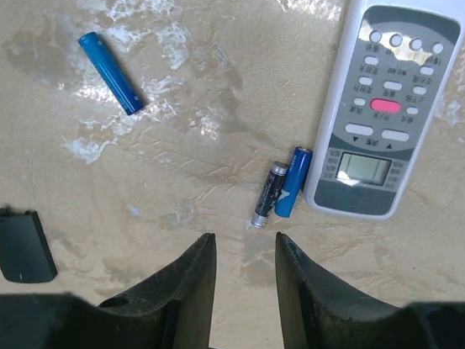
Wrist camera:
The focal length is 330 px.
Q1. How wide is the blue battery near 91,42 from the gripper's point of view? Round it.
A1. 1 cm

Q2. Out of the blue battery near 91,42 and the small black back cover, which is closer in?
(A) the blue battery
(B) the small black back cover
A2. A

